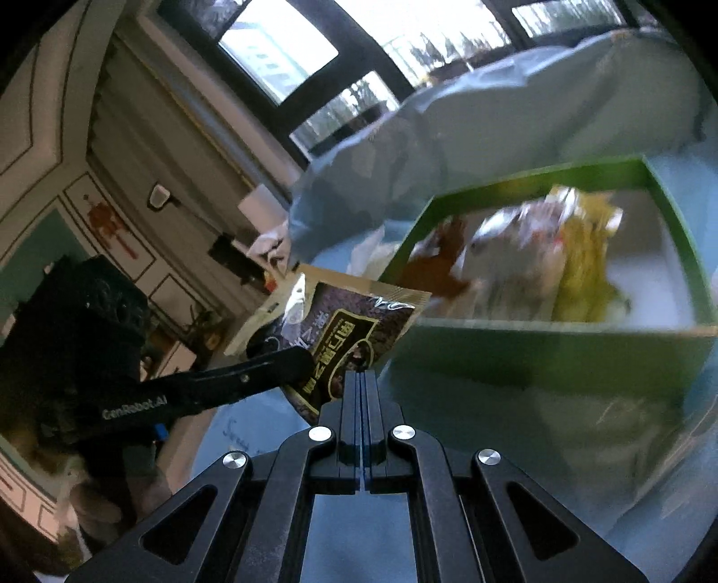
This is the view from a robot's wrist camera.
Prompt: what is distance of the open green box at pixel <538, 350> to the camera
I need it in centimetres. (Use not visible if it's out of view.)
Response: 12.8cm

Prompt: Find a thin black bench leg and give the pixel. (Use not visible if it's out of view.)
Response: not visible

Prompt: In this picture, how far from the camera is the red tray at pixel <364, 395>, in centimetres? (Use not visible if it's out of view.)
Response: not visible

